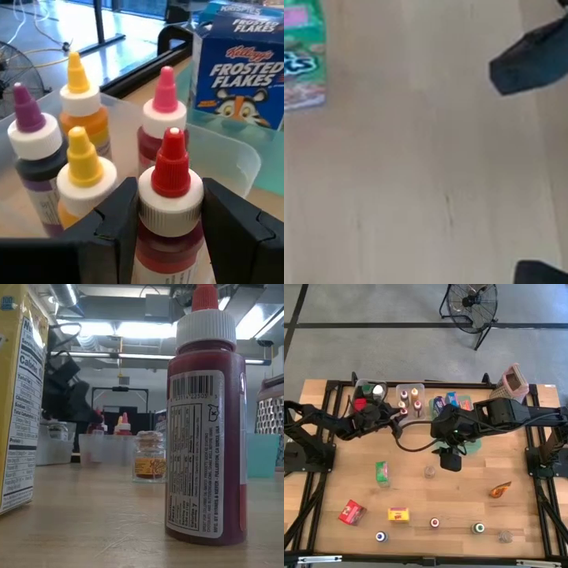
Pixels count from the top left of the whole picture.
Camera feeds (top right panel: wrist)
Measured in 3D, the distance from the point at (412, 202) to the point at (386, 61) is 4.4 inches.
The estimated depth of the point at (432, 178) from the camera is 17.3 inches.
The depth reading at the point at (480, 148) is 17.8 inches.
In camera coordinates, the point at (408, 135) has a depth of 17.6 inches.
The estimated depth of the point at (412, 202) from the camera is 16.9 inches.
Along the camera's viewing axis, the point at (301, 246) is 16.0 inches out.
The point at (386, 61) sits 18.3 inches from the camera.
